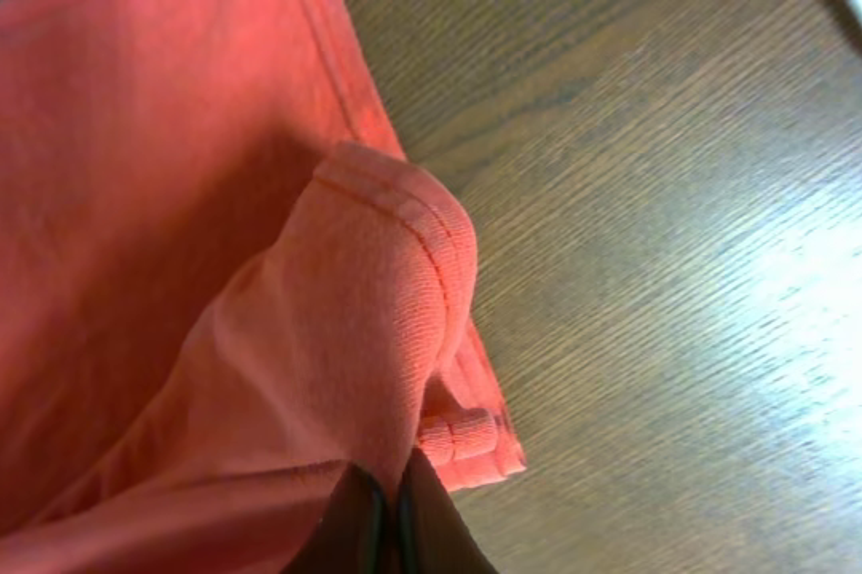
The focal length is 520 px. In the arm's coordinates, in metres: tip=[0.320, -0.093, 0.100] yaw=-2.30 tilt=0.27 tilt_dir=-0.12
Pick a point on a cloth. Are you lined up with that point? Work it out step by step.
Cloth: pixel (177, 271)
Spot straight below the gripper: (432, 318)
Error right in the image ~ -0.103 m
Error up in the image ~ 0.014 m
Image right, in the arm's axes = (cos(yaw), sin(yaw)) = (cos(-2.30), sin(-2.30)) = (-0.666, -0.746)
Image up, in the arm's axes = (-sin(yaw), cos(yaw)) = (0.746, -0.666)
Move = error right * image right + error up * image up = -0.103 * (-0.666, -0.746) + 0.014 * (0.746, -0.666) = (0.079, 0.068) m
New position = tip + move = (0.320, -0.093) + (0.079, 0.068) = (0.399, -0.025) m
Length of the move = sqrt(0.079**2 + 0.068**2) = 0.104 m
Lined up (within 0.02 m)? 0.104 >= 0.02, so no
